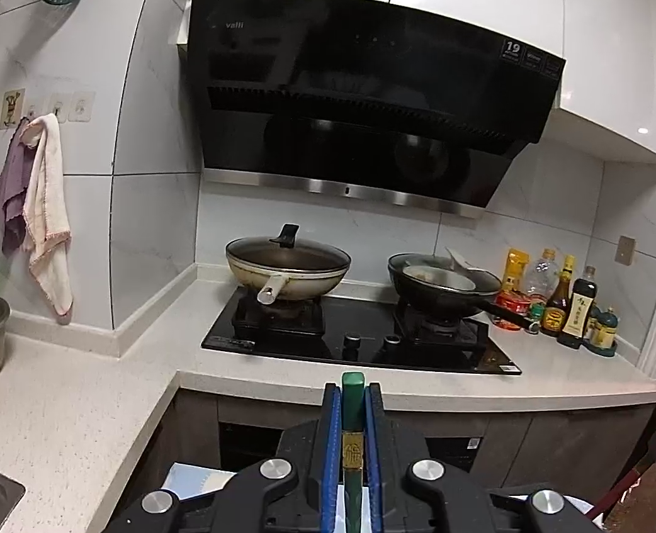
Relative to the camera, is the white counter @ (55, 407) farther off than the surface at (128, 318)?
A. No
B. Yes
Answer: A.
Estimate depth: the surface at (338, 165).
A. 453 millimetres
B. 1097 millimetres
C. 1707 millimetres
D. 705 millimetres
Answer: B.
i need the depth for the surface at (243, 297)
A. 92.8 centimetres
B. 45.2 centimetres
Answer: A.
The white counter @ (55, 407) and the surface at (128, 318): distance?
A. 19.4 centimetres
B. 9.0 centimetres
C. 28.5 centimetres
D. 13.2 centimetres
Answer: C.
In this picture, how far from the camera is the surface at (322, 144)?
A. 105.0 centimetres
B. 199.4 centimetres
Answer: A.
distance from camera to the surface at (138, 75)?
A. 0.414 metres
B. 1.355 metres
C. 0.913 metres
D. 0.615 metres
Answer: D.
